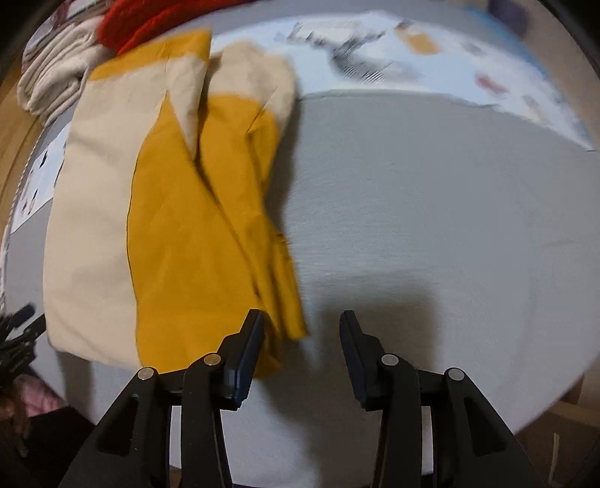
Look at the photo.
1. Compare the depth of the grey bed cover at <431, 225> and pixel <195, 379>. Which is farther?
the grey bed cover at <431, 225>
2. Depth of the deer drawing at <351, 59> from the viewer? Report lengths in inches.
8.6 in
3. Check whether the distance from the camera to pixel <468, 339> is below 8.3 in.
yes
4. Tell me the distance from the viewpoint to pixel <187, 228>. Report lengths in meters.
0.127 m
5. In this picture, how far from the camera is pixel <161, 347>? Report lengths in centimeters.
11.8 cm
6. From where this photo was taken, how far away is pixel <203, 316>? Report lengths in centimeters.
12.4 cm
